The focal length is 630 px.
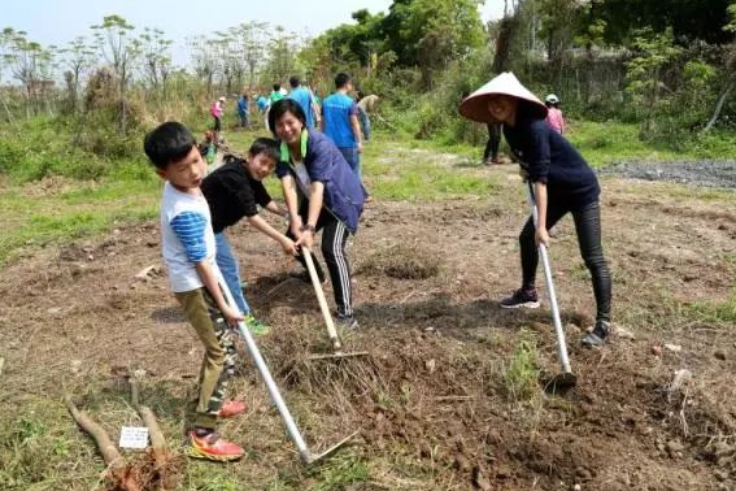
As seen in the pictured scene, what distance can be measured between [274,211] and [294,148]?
53 cm

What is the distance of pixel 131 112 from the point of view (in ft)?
43.6

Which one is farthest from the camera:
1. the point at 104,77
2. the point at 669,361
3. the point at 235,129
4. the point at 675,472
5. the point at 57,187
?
the point at 235,129

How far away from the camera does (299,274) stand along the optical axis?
503cm

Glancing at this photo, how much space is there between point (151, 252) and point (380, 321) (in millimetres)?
2992

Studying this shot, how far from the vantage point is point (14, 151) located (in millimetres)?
12229

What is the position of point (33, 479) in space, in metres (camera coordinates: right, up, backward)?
(-1.43, -1.00, -2.70)

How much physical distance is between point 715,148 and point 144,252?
35.9 feet

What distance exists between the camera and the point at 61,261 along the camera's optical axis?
597 centimetres

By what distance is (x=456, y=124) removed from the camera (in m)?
14.8

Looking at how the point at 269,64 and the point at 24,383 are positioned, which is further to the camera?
the point at 269,64

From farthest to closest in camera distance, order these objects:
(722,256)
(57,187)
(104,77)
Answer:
(104,77) > (57,187) > (722,256)

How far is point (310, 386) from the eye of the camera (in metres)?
3.29

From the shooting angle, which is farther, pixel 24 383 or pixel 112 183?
pixel 112 183

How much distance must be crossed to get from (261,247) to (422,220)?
70.9 inches

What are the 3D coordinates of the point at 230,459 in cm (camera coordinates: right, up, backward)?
(-61, -95, -280)

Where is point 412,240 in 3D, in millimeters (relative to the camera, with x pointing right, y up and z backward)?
(419, 43, -5910)

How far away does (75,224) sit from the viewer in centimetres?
754

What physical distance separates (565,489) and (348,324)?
1.70m

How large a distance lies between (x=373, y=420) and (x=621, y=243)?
3.54 meters

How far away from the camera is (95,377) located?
3.55 meters

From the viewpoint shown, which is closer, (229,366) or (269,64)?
(229,366)

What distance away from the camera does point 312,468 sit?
269cm
